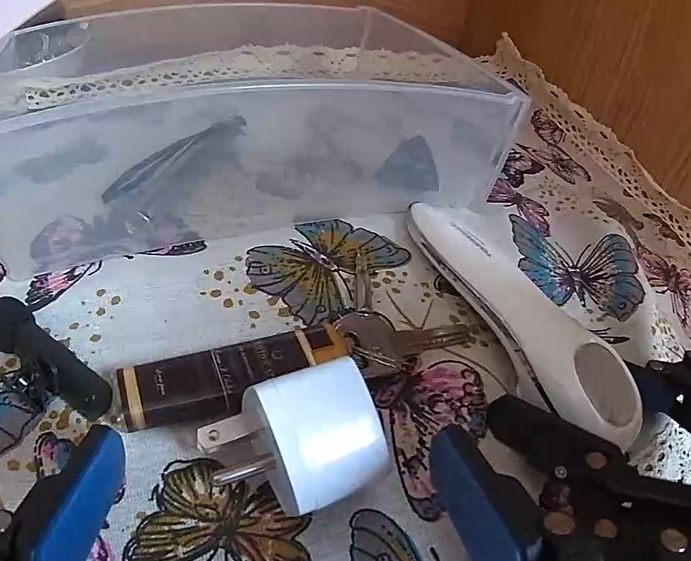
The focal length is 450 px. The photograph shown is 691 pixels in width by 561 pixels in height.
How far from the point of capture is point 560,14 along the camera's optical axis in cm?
34.6

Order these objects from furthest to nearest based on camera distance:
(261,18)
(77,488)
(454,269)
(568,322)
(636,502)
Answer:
(261,18)
(454,269)
(568,322)
(636,502)
(77,488)

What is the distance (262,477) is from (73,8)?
393 mm

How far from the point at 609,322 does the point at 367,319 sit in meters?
0.135

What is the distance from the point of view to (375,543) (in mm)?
116

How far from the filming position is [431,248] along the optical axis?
20.2 cm

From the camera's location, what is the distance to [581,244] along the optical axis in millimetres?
252

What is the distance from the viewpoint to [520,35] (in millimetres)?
398

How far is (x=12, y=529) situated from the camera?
0.183ft

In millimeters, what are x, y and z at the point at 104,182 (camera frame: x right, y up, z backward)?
(-86, 37, -142)

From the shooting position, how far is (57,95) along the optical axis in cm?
24.4

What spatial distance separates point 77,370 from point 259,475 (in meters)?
0.067

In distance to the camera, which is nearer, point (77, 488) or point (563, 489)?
point (77, 488)

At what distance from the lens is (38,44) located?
0.663 ft

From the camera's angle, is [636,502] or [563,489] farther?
[563,489]

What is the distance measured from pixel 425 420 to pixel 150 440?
9.4 cm

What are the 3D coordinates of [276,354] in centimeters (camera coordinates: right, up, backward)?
(-2.3, -2.5, -14.6)

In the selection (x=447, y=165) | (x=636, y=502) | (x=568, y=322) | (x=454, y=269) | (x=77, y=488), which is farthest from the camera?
(x=447, y=165)

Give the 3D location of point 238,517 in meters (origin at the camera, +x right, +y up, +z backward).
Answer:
(-0.029, -0.069, -0.114)

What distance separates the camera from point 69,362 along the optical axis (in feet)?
0.394

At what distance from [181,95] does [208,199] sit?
50 millimetres

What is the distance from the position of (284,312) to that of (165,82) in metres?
0.235

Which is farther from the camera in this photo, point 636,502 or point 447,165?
point 447,165
